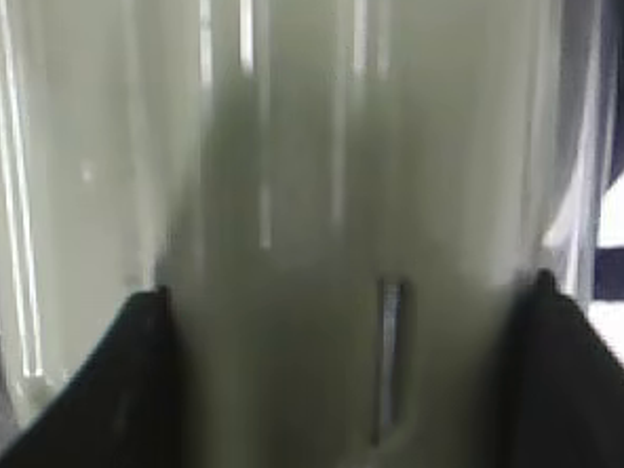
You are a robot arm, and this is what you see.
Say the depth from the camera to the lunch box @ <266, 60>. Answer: 9.4 centimetres.
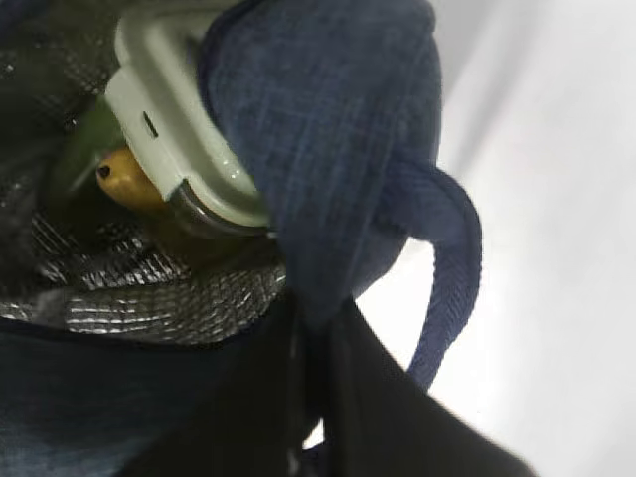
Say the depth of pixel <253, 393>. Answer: 7.6 centimetres.
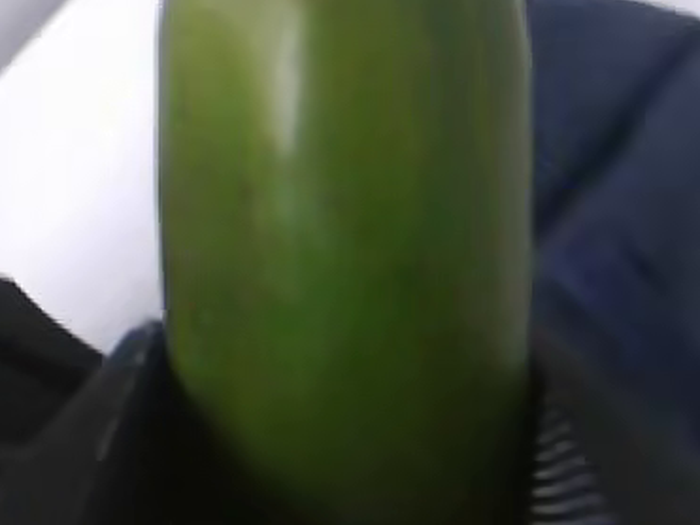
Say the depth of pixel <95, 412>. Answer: 9.3 centimetres.
